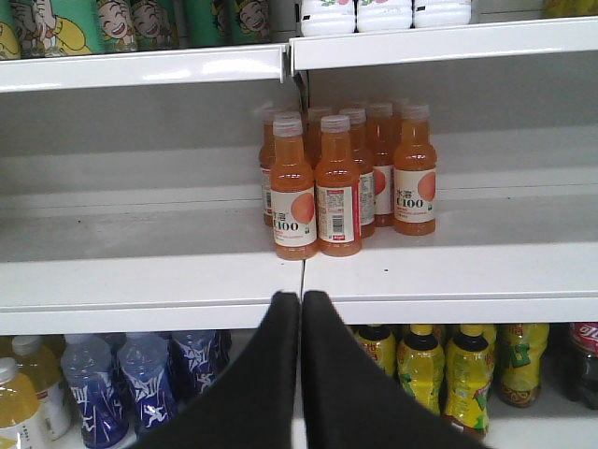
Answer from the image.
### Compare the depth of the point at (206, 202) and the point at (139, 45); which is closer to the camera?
the point at (139, 45)

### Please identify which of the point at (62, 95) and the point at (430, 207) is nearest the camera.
the point at (430, 207)

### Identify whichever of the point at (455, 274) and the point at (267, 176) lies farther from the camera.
the point at (267, 176)

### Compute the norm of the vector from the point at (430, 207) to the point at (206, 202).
41.9 cm

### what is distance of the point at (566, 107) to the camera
78.9 cm

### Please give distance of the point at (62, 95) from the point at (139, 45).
27.5 cm

